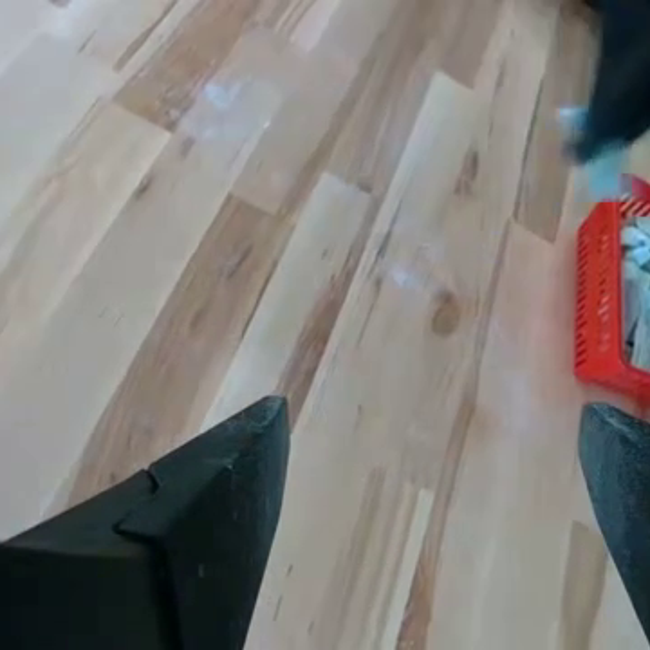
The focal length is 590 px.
| the red basket near (x=605, y=369) sideways distance from gripper | right 0.123 m |
| approach-axis distance from fingertips to the red basket near (x=605, y=369) | 0.238 m |
